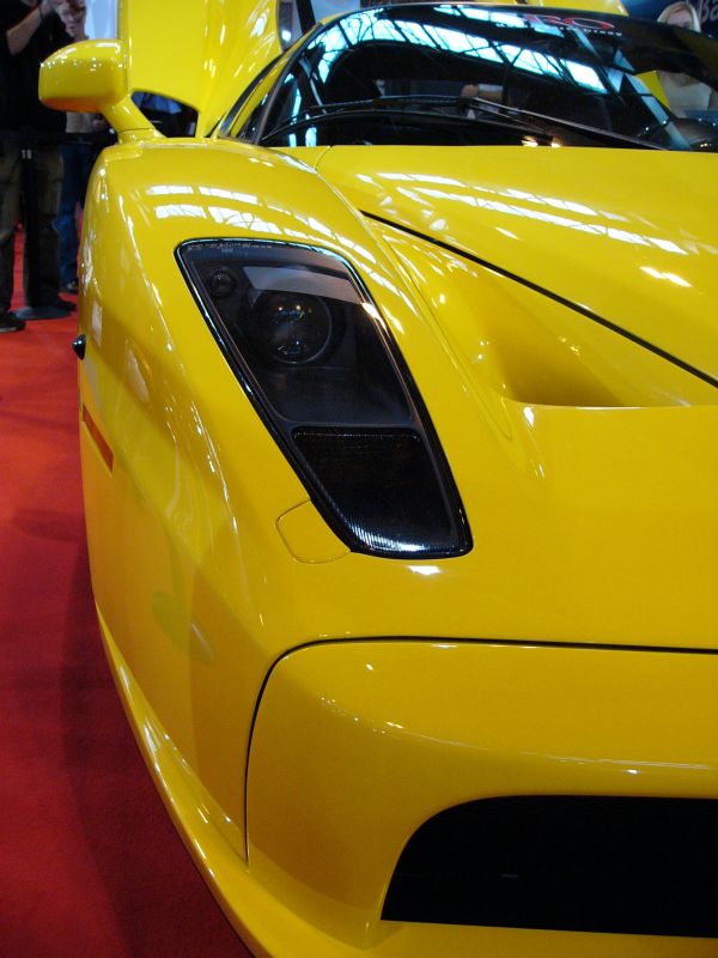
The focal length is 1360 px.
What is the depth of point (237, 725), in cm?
166.2
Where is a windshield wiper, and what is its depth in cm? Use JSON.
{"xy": [456, 115], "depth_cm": 243.2}
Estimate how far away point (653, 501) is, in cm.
174.4
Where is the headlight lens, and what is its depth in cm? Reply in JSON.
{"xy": [330, 393], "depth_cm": 182.6}
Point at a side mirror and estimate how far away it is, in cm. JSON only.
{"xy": [93, 85], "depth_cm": 274.8}
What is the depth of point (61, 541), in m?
2.926
